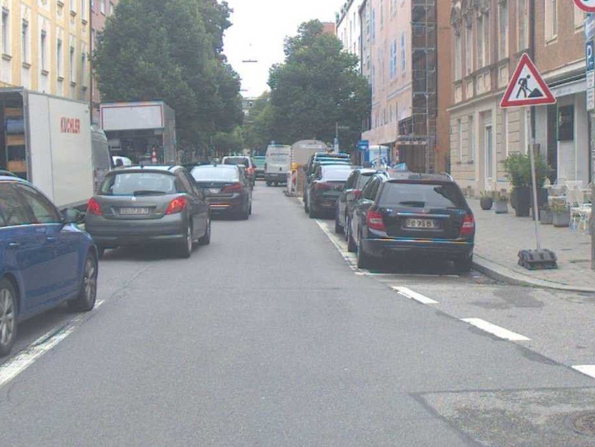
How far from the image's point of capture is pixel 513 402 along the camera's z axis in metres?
6.71

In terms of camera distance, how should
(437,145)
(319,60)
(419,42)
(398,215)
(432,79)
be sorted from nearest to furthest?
(398,215) < (437,145) < (432,79) < (419,42) < (319,60)

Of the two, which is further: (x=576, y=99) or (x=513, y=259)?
(x=576, y=99)

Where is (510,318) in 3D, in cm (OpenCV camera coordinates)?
(217, 92, 1072)

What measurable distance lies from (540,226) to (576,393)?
54.9ft

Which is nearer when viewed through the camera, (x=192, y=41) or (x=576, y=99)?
(x=576, y=99)

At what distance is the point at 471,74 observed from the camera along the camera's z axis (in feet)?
137

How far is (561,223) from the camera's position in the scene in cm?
2339

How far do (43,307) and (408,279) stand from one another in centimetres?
633

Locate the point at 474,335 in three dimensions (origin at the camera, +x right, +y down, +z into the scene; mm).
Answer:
(1599, 961, 9507)

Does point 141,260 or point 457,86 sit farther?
point 457,86

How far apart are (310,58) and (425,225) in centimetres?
6350

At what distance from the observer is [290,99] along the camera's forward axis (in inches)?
2977

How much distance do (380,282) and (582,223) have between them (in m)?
10.8

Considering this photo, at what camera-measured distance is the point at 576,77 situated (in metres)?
28.0

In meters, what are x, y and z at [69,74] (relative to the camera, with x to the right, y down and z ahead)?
(-12.60, -7.84, 58.61)

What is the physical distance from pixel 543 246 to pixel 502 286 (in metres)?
4.99

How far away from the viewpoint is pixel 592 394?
703 cm

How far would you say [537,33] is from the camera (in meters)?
31.9

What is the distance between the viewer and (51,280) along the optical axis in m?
9.84

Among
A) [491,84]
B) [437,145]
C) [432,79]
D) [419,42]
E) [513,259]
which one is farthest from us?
[419,42]

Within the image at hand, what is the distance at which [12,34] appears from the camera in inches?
1814

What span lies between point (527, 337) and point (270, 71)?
70754 millimetres
